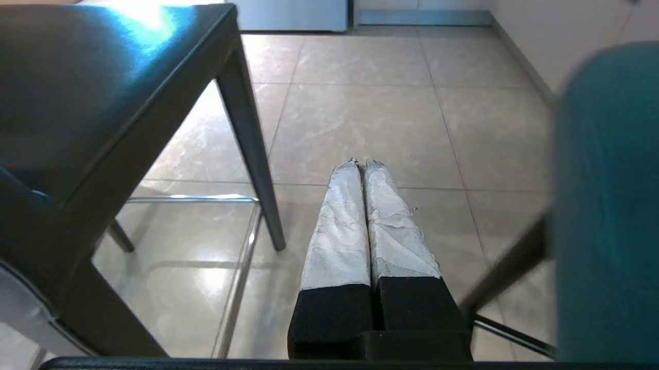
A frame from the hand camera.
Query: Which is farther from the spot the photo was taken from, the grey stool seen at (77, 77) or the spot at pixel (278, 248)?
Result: the spot at pixel (278, 248)
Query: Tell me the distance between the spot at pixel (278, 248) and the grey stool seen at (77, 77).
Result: 61.2 cm
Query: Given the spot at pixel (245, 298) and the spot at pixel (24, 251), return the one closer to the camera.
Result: the spot at pixel (24, 251)
